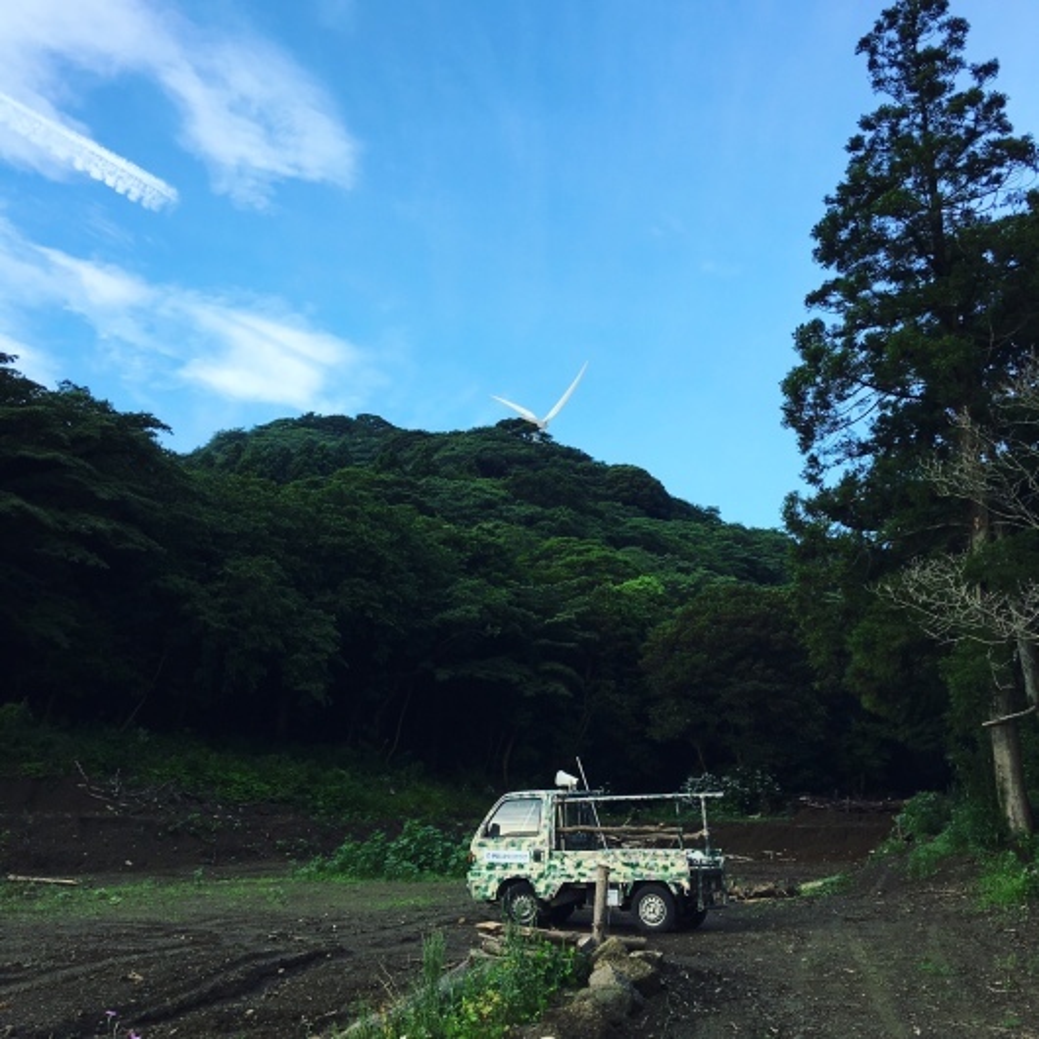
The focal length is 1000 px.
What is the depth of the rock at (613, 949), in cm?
898.4
